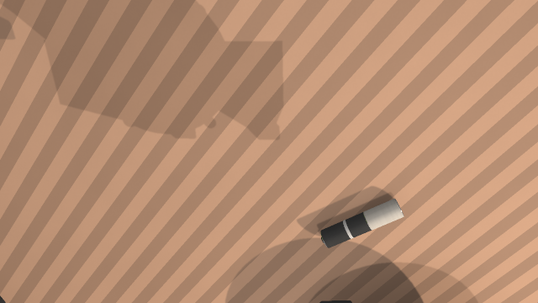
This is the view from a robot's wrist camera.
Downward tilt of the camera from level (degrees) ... 66
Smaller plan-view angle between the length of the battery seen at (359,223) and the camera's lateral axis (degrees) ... 30
